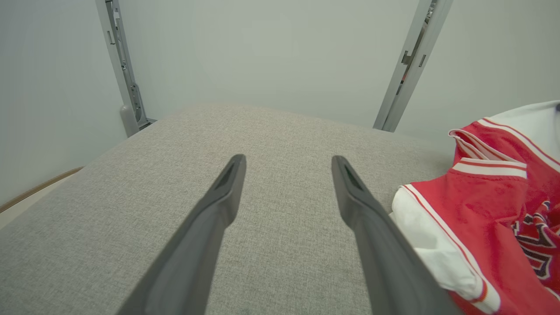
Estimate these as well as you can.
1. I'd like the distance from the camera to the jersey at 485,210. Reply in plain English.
Measured from the camera, the jersey at 485,210 is 0.229 meters away.
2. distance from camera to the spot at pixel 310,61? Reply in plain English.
The spot at pixel 310,61 sits 0.686 meters from the camera.
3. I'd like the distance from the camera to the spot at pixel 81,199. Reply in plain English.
The spot at pixel 81,199 sits 0.237 meters from the camera.
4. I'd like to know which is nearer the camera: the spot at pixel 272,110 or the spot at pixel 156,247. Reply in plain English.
Measured from the camera, the closer of the spot at pixel 272,110 and the spot at pixel 156,247 is the spot at pixel 156,247.
